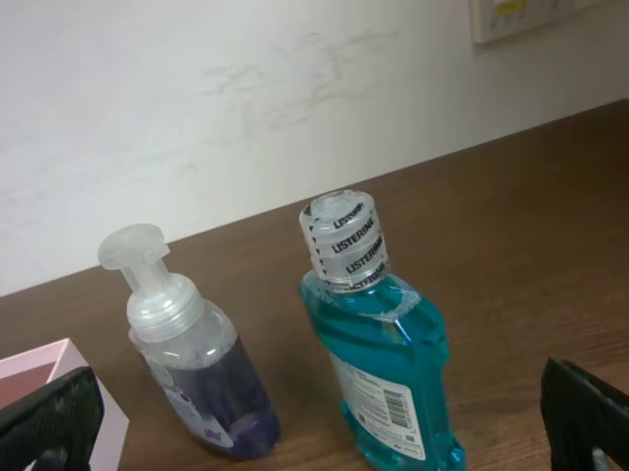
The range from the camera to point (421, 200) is 53 centimeters.
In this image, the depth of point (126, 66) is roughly 51 centimeters.
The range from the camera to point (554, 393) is 8 centimeters.
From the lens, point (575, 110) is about 64 centimeters away.
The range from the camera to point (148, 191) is 59 centimeters.
